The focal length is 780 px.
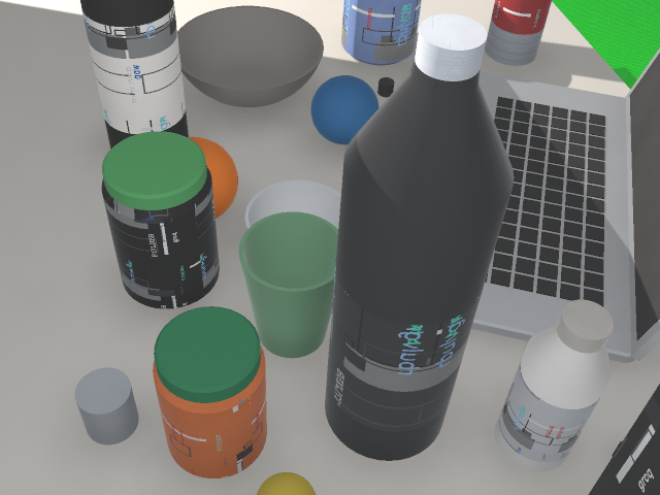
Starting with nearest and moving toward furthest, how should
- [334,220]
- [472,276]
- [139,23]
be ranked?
[472,276] < [139,23] < [334,220]

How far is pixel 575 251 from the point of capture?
0.67 metres

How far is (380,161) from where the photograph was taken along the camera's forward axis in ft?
1.23

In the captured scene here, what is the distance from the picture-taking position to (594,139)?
778 millimetres

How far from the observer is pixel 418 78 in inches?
13.92

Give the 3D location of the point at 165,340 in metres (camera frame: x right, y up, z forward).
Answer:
(-0.099, -0.056, 0.469)

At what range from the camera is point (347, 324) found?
45.8 centimetres

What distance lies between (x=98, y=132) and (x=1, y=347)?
26.1 cm

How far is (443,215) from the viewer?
0.37 meters

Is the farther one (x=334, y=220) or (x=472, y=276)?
(x=334, y=220)

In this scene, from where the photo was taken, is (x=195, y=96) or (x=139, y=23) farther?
(x=195, y=96)

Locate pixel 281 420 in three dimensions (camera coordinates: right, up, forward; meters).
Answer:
(-0.035, -0.124, 0.559)

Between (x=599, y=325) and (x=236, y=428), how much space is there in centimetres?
22.8

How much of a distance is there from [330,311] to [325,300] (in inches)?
1.19

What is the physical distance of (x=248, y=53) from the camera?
85.9 centimetres

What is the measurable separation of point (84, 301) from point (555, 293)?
38.2 cm

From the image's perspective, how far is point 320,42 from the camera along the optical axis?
0.81 metres

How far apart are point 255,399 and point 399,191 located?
18.0cm

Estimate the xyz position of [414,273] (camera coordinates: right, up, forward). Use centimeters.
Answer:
(4.3, -1.3, 39.7)

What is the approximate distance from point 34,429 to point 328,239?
24.7 centimetres

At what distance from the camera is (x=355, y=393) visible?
495mm

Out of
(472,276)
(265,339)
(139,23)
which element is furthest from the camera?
(139,23)
